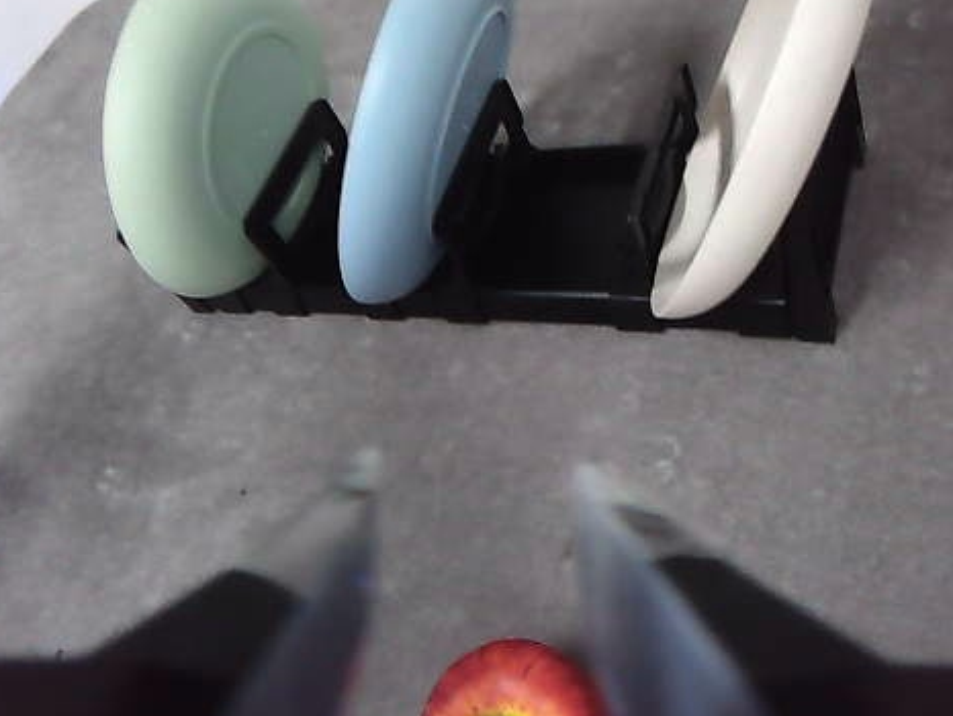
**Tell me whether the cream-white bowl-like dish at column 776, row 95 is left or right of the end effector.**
The answer is right.

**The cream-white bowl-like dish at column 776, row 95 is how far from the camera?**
Close to 29.1 centimeters.

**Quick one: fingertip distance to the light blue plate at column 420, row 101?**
It's 26.6 centimeters.

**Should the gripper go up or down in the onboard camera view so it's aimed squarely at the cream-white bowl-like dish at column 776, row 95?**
Up, as the camera sees it.

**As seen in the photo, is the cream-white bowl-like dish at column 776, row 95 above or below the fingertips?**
In the photo, the cream-white bowl-like dish at column 776, row 95 is above the fingertips.

